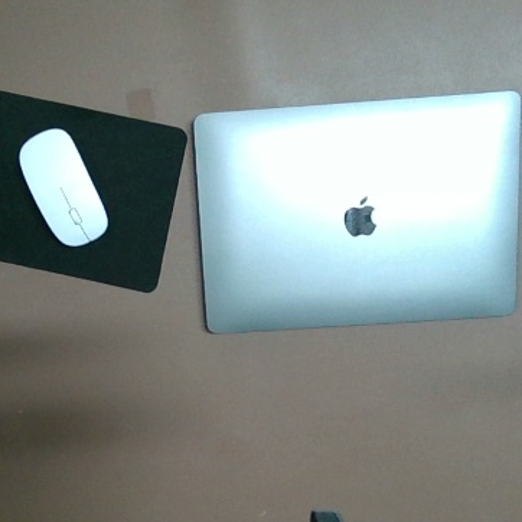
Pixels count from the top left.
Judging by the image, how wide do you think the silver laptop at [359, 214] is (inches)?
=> 8.1 in wide.
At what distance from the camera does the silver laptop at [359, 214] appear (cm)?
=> The silver laptop at [359, 214] sits about 52.9 cm away.
